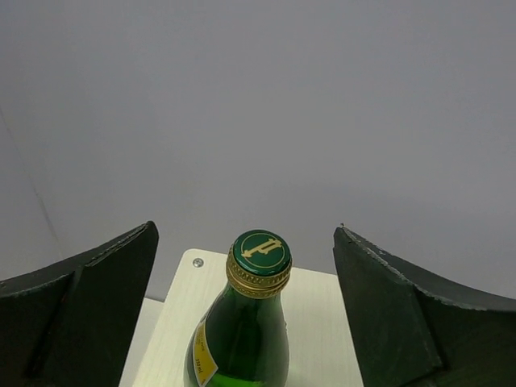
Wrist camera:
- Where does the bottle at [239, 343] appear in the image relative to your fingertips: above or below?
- below
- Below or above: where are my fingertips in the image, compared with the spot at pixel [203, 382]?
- above
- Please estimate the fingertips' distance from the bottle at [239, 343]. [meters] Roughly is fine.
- 0.06 meters
